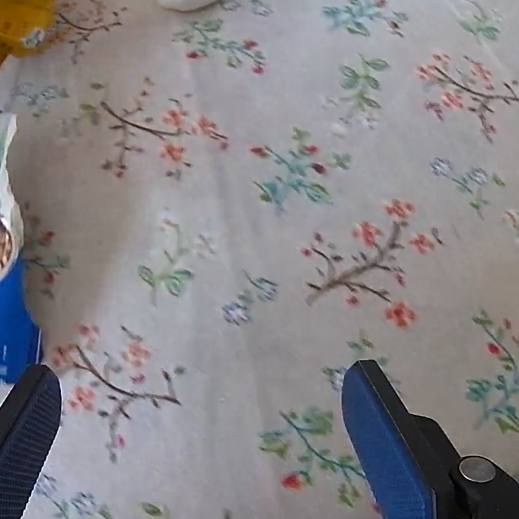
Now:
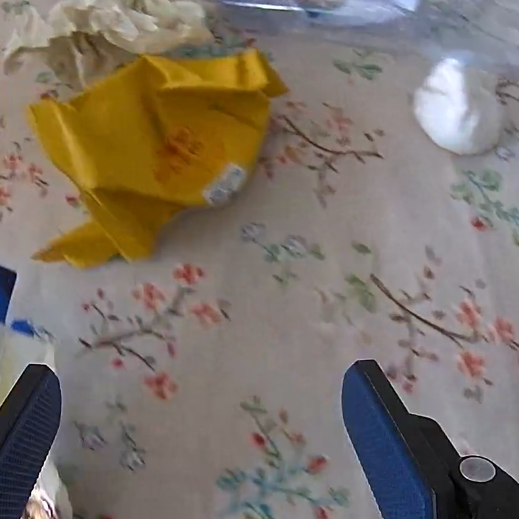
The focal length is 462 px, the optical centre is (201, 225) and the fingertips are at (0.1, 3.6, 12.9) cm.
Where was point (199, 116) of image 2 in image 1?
[6, 7]
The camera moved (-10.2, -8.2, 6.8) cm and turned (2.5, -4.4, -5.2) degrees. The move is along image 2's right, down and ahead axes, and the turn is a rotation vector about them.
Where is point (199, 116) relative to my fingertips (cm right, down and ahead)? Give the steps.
In image 1: (6, 7)
Lens distortion: too large to triangulate
Estimated depth ≈ 18.4 cm
Right of the camera = (x − centre x) × depth ÷ focal length = (199 − 201) × 18.4 ÷ 462 = -0.1 cm
Down from the camera = (y − centre y) × depth ÷ focal length = (116 − 225) × 18.4 ÷ 462 = -4.3 cm
Offset = (right, down, depth) − fingertips = (-0.1, -4.3, 18.4) − (0.1, 3.6, 12.9) = (-0.2, -7.9, 5.5) cm
Would the fingertips close on that exact spot? no
